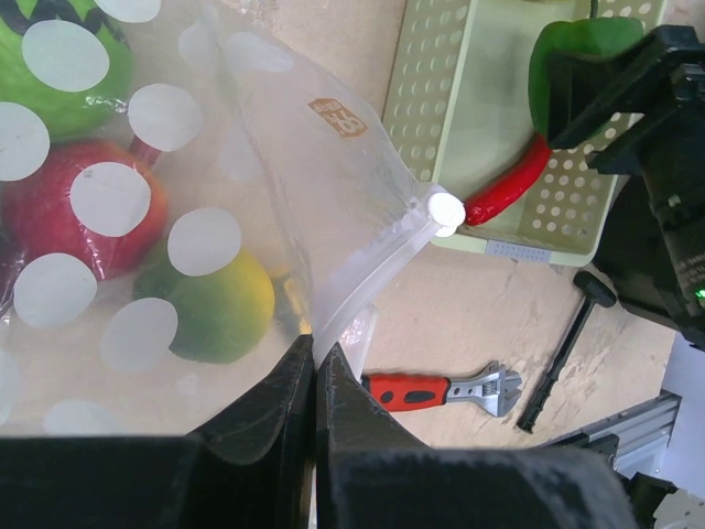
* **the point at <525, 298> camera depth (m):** 0.529
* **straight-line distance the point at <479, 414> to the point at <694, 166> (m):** 0.357
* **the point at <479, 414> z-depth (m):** 0.535
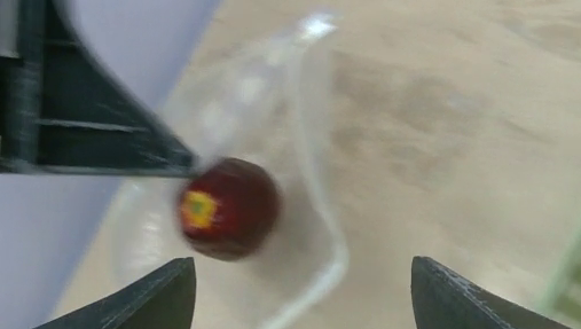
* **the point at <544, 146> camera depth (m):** 0.308
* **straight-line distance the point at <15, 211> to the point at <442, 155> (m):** 0.481
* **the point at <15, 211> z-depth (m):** 0.576
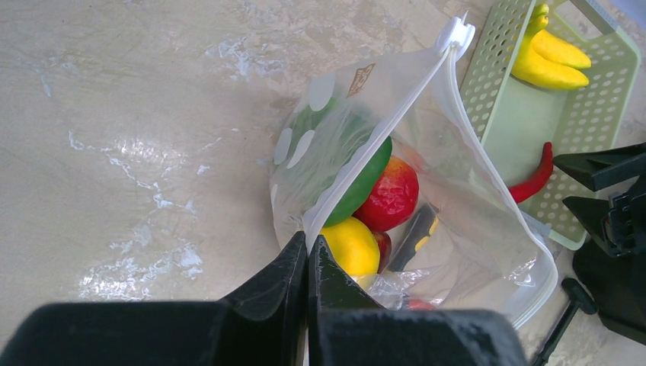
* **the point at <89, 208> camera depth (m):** 0.294
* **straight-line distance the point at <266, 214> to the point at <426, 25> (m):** 0.312
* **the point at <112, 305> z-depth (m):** 0.032
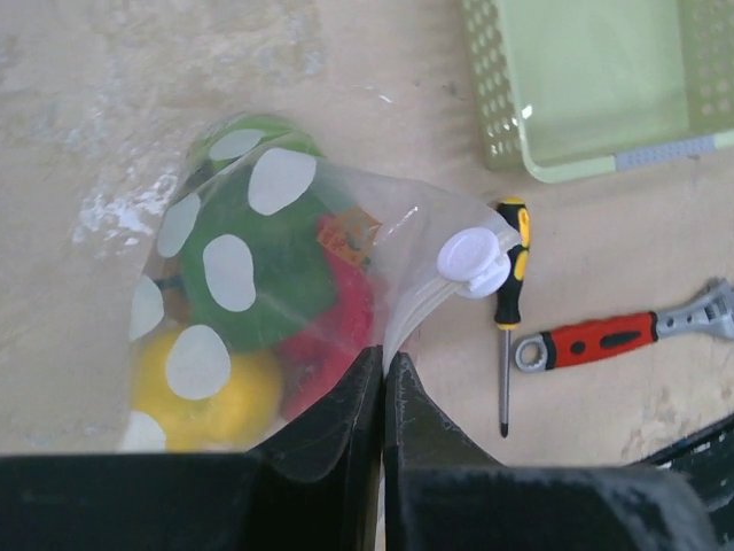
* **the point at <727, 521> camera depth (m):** 0.460
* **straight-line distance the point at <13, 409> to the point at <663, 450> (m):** 0.538
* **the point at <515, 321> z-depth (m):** 0.391
